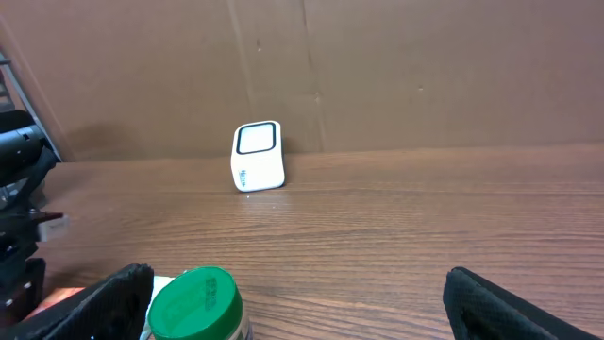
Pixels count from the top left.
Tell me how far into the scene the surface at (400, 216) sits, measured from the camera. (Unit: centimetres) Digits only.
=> 41.2
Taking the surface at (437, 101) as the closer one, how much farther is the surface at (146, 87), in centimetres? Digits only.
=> 16.9
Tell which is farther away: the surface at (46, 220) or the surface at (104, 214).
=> surface at (104, 214)
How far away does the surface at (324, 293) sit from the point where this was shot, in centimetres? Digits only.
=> 31.8
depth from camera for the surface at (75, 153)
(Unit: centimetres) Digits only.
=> 90.3
